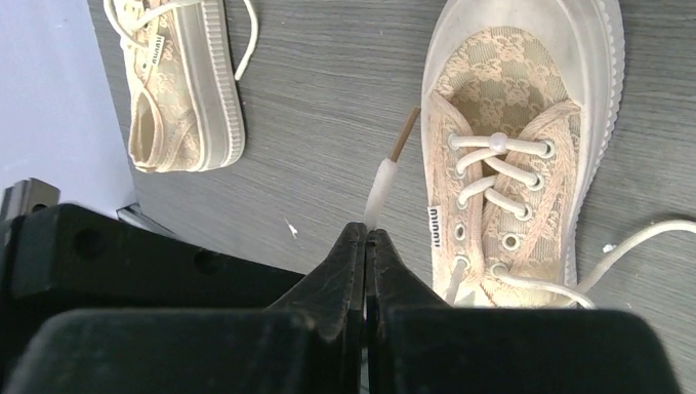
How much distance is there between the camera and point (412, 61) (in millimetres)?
281

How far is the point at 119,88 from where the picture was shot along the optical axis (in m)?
0.569

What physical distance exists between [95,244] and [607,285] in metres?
0.263

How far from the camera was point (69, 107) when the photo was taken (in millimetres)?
609

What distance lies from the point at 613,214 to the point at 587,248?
2.8 cm

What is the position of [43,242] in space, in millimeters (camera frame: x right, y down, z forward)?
(-71, 10, 107)

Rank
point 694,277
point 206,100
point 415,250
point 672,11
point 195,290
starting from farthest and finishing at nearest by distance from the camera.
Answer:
1. point 206,100
2. point 415,250
3. point 694,277
4. point 672,11
5. point 195,290

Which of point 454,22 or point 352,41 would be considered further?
point 352,41

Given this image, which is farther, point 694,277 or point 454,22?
point 694,277

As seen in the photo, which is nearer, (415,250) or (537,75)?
(537,75)

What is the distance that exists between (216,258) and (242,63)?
282mm

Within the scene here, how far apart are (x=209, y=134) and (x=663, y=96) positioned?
33.3 centimetres

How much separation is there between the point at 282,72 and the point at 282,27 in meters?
0.036

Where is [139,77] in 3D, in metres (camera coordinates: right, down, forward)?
(-0.170, -0.098, 0.370)

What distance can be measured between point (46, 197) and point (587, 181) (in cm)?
21.6

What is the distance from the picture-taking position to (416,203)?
0.324 metres

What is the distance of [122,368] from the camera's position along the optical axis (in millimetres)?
33

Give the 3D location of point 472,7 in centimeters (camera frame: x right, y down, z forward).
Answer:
(5.6, -8.5, 19.4)

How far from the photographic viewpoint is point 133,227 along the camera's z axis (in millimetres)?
123

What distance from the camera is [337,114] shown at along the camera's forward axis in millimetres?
340

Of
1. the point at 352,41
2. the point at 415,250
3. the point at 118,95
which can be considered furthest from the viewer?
the point at 118,95

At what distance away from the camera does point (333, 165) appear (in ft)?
1.198

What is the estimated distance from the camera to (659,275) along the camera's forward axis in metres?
0.234
